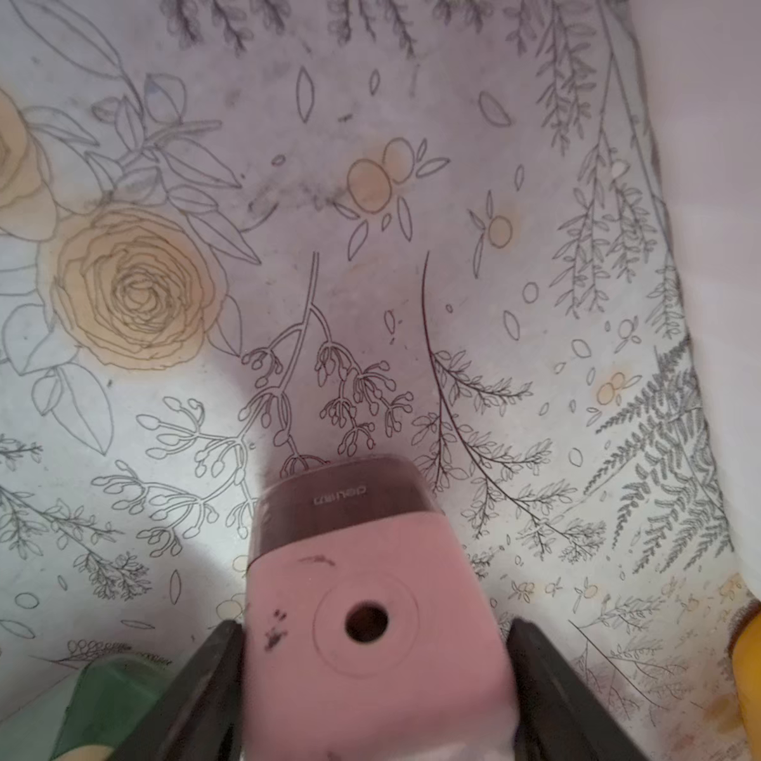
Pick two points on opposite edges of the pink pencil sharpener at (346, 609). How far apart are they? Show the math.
Real size ≈ 5.5 cm
Edge pixels: (246, 609), (489, 609)
Size in pixels = 489 - 246 = 243 px
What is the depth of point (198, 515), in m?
0.14
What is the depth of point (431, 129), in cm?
11.4
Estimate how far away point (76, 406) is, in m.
0.12
